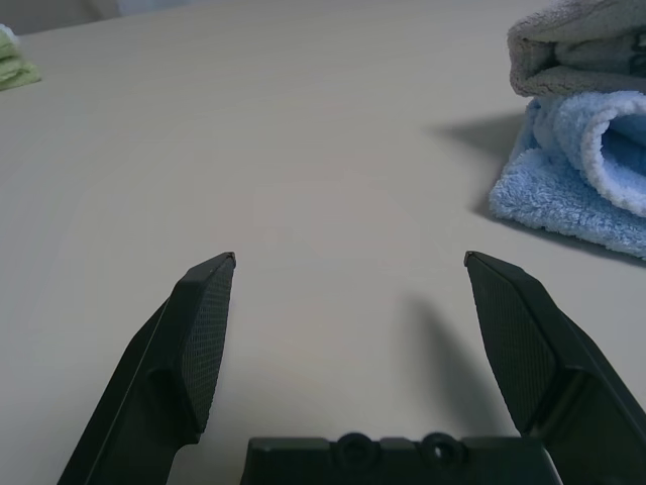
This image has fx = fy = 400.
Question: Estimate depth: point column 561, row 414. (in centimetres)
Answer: 8.2

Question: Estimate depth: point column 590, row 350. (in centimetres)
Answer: 7.9

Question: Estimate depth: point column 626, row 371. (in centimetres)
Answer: 13.9

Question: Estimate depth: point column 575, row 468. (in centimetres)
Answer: 7.9

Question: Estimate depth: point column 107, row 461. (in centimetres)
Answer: 6.3

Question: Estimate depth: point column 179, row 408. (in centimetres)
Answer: 8.6

